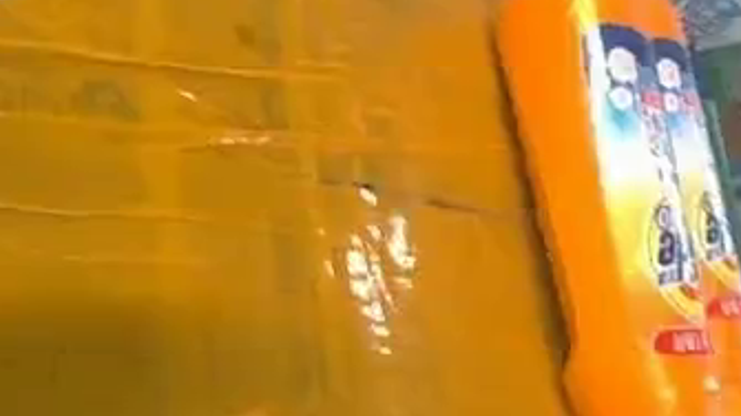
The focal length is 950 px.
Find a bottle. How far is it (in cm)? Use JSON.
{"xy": [578, 52], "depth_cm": 49.0}
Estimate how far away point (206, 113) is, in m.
0.324
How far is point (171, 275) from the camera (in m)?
0.290
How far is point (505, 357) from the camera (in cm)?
44.3
